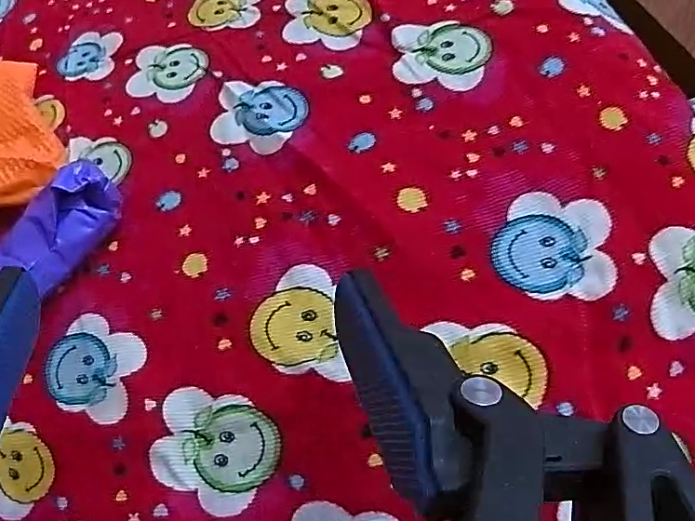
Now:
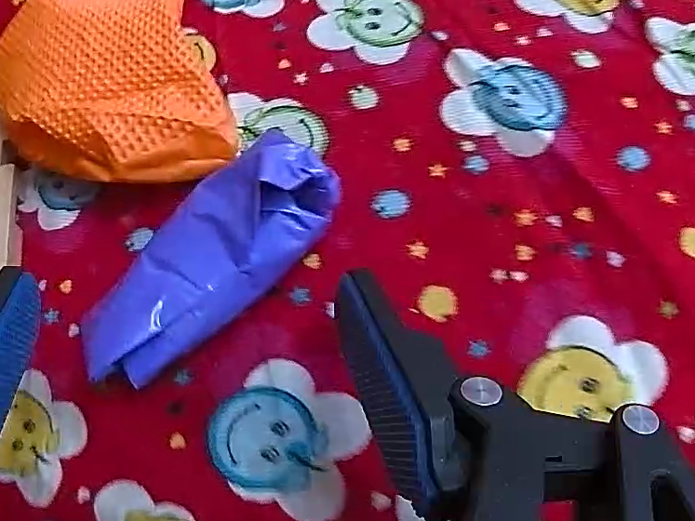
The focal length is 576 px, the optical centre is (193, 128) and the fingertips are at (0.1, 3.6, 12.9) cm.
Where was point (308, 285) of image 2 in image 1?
[108, 262]
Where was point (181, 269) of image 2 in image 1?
[17, 255]
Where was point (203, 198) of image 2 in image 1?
[31, 207]
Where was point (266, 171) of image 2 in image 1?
[58, 181]
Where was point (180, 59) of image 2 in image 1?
[25, 117]
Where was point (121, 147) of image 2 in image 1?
out of view
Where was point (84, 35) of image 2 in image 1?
out of view
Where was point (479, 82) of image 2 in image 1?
[241, 104]
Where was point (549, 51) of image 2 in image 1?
[302, 71]
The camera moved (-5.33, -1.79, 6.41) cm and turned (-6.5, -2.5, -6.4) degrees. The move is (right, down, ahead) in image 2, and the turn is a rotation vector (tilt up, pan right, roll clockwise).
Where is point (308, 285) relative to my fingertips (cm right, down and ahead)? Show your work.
In image 1: (108, 262)
Lens distortion: small
Corrected for the turn = (108, 262) rotated by (6.5, 2.5, 6.4) degrees = (124, 186)
Parallax in x = 124 − 308 = -184 px
Pixels from centre = 124 − 193 = -69 px
Depth = (focal length × move right − pixels from centre × move ahead) / parallax = (576 × (-5.33) − (-69) × 6.41) / (-184) = (-3070.08 − (-442.29)) / (-184) = -2627.79 / (-184) = 14.3 cm
Right of the camera ≈ 3.0 cm
Down from the camera ≈ 4.1 cm
From the fingertips = (right, down, depth) − fingertips = (3.0, 4.1, 14.3) − (0.1, 3.6, 12.9) = (2.9, 0.5, 1.4) cm
Between the fingers? maybe
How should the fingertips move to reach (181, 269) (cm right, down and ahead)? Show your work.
In image 1: (17, 255)
Lens distortion: too large to triangulate
Depth by eye ≈ 13.3 cm
Right of the camera = (x − centre x) × depth / focal length = (181 − 193) × 13.3 / 576 = -0.3 cm
Down from the camera = (y − centre y) × depth / focal length = (269 − 128) × 13.3 / 576 = 3.3 cm
From the fingertips = (right, down, depth) − fingertips = (-0.3, 3.3, 13.3) − (0.1, 3.6, 12.9) = (-0.4, -0.3, 0.4) cm
Between the fingers? yes
